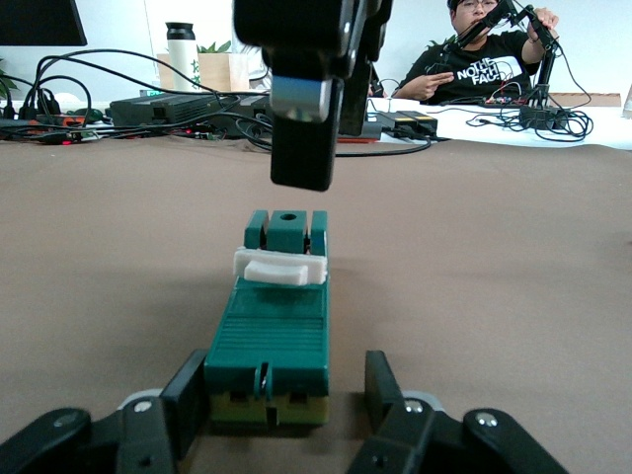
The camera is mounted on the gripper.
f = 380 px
**How wide is the load switch from the gripper's point of view, in m? A rough figure will do. Return JSON.**
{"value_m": 0.04}

